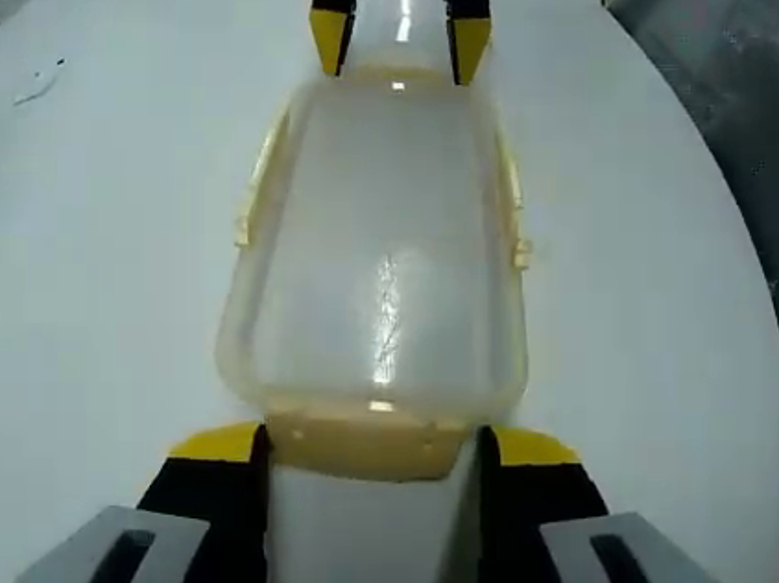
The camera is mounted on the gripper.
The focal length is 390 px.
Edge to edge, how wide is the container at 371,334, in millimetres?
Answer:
Around 117 millimetres.
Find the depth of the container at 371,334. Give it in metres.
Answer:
Around 0.140 metres.
